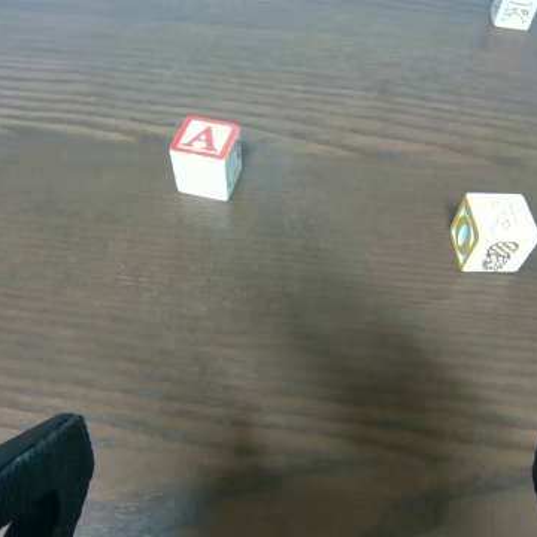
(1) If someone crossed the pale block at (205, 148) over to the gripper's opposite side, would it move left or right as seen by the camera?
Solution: Right.
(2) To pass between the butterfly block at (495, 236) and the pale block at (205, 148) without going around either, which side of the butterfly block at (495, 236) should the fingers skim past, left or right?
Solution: Left.
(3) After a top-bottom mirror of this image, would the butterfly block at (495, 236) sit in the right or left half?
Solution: Right.
